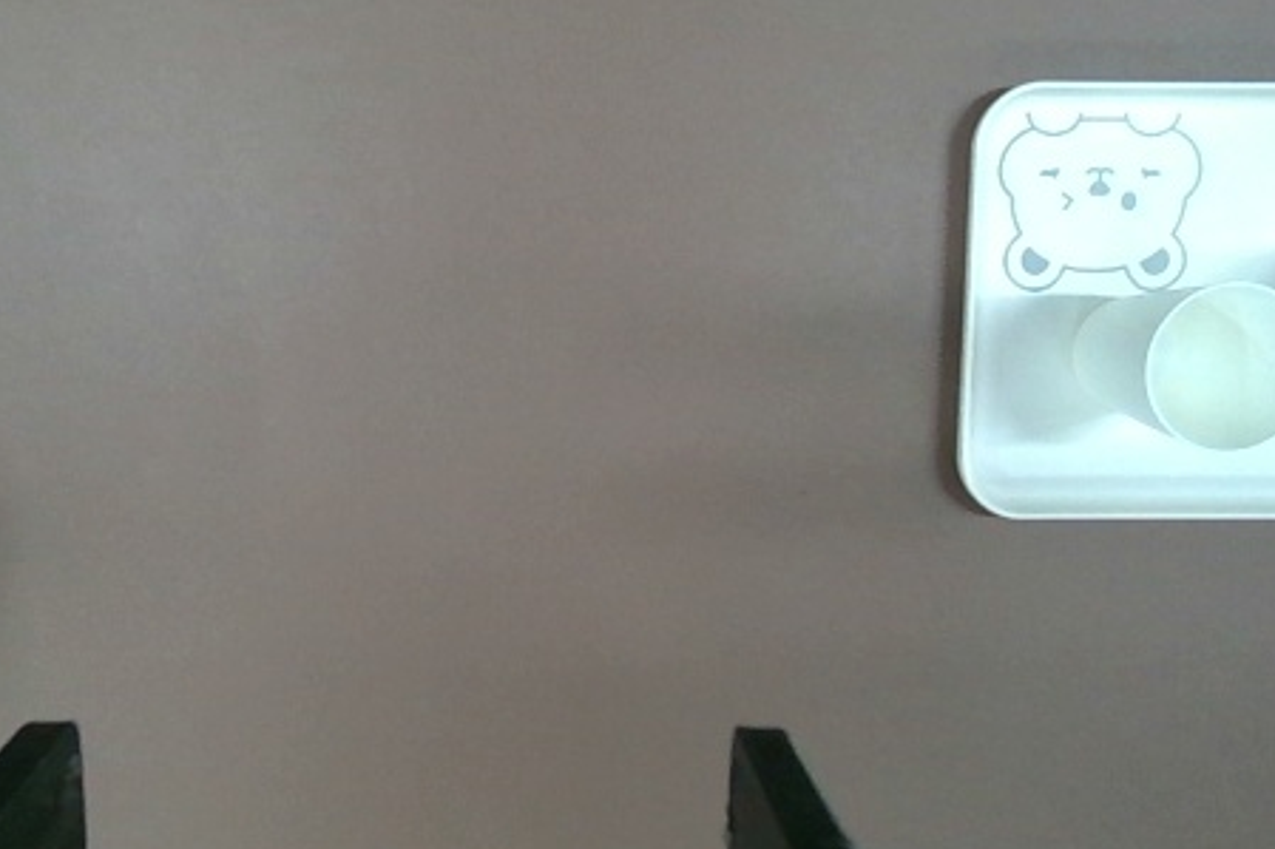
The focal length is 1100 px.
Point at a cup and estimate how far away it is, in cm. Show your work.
Pixel: (1213, 364)
Edges: (1187, 291), (1210, 446)
Size in the image = sqrt((1210 - 1187)**2 + (446 - 291)**2) = 157 px
Real size ~ 7.1 cm
Depth = focal length * real size / size in the image = 1100 * 7.1 / 157 = 49.7 cm
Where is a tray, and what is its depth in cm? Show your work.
Pixel: (1239, 180)
Edges: (1165, 86), (1165, 515)
Size in the image = 515 - 86 = 429 px
Real size ~ 22.0 cm
Depth = focal length * real size / size in the image = 1100 * 22.0 / 429 = 56.4 cm
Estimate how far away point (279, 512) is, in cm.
57.8
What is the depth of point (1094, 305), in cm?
56.4
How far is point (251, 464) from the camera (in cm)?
57.6
